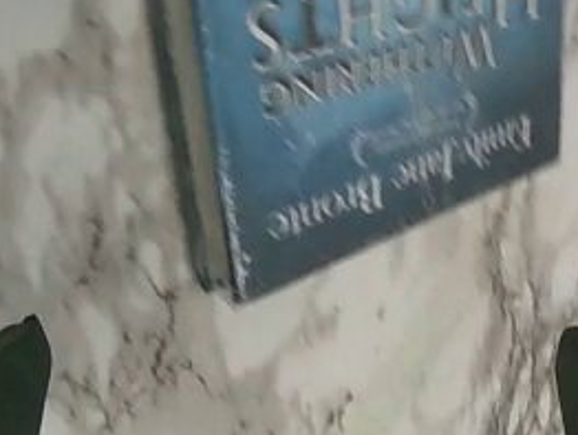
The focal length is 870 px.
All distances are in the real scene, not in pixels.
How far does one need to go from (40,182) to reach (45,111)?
0.71 inches

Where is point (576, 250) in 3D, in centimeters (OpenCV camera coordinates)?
(13.1, 1.5, 38.5)

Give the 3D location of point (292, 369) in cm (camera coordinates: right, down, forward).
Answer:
(0.1, 5.2, 29.5)

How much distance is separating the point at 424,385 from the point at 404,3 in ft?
0.519

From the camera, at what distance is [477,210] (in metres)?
0.335

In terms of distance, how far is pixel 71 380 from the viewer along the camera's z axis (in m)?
0.244

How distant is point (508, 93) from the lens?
0.294m

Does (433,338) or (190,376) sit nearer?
(190,376)

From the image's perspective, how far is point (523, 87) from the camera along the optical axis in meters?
0.298

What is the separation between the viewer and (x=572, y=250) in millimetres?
383

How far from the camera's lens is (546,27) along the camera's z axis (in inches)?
11.71

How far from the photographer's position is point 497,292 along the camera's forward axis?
0.355 meters

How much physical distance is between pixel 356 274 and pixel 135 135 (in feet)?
0.332

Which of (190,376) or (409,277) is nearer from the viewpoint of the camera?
(190,376)

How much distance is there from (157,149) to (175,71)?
0.071ft

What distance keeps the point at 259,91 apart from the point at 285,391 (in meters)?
0.113

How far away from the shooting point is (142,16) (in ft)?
0.753

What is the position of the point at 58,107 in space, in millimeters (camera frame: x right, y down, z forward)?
(-58, -28, 222)

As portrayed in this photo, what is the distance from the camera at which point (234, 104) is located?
0.746ft
